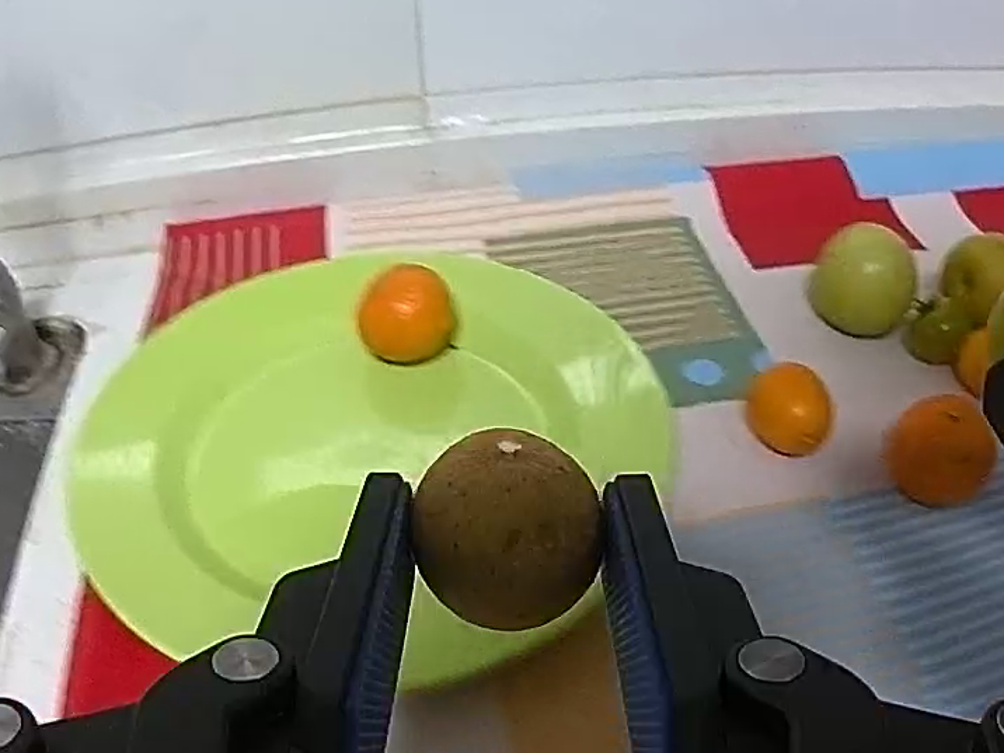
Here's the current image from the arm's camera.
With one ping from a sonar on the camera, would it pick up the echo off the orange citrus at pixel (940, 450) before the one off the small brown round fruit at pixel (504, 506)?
No.
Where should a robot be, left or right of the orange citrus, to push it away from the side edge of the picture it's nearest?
Right.
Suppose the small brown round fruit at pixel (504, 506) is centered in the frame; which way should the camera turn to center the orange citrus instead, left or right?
Right.
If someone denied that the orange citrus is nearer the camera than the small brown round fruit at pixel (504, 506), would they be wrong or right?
Right.
